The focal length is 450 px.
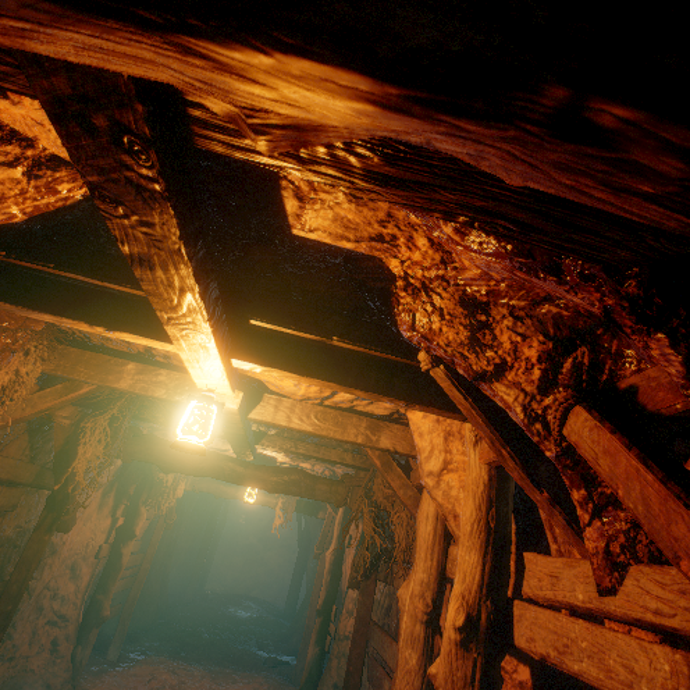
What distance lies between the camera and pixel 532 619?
8.34 feet

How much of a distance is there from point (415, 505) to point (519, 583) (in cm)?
179

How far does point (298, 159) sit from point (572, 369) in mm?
1557

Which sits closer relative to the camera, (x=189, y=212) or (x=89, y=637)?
(x=189, y=212)

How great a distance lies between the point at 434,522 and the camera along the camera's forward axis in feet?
13.0

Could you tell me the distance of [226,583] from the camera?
24031 millimetres

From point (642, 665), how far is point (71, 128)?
8.85ft

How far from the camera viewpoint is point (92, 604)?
882cm

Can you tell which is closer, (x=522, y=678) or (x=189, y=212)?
(x=189, y=212)

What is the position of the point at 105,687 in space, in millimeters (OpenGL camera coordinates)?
(-4383, -6311, -9054)

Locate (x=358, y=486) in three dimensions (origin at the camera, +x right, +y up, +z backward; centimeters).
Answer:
(22, -202, -656)

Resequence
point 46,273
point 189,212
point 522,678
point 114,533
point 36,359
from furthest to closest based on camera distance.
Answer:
1. point 114,533
2. point 36,359
3. point 522,678
4. point 46,273
5. point 189,212

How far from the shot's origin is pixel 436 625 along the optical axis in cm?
375

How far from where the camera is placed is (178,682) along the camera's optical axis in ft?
32.5

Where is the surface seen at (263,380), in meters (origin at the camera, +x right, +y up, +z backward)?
(-0.77, -0.33, -4.42)

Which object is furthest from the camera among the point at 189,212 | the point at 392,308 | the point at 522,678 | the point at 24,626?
the point at 24,626

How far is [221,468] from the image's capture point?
662 cm

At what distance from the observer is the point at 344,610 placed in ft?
29.9

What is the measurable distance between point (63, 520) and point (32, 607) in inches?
117

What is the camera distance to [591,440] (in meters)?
1.70

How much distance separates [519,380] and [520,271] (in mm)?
730

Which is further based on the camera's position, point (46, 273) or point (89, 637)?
point (89, 637)

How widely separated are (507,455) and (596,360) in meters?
0.78
